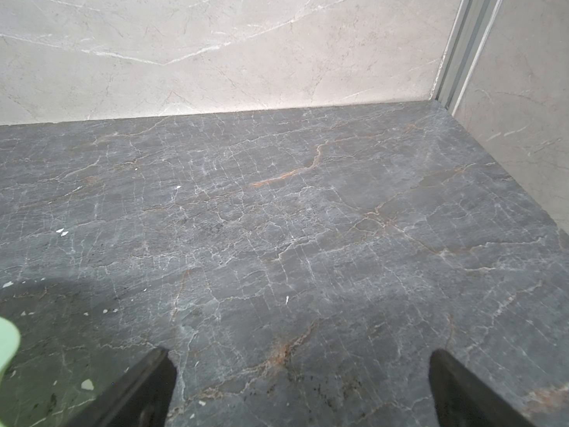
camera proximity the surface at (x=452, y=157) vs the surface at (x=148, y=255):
surface at (x=148, y=255)
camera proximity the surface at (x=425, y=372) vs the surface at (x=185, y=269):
surface at (x=425, y=372)
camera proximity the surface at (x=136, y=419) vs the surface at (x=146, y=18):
surface at (x=136, y=419)
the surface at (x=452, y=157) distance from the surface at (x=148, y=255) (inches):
14
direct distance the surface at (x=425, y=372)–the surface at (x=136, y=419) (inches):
6
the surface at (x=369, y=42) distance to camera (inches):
15
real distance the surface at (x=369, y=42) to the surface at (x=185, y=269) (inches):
15
